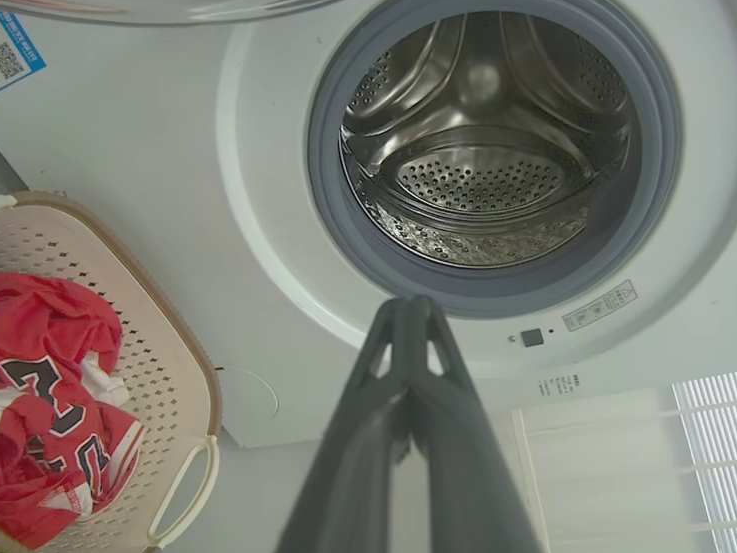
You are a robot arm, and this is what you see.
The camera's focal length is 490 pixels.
What's the depth to the spot at <24, 321>?
=> 45.9 centimetres
What's the camera depth reading for the spot at <41, 145>?
=> 51.8 centimetres
does the camera sit more than 94 centimetres from the spot at <733, 178>
(yes/no)
=> no
Camera-to-spot at <466, 249> range?
=> 54.6 centimetres
what depth is the spot at <290, 202> at
=> 51.5 centimetres
How far is the spot at <487, 135> from where the picture was taken?
=> 46.5 centimetres
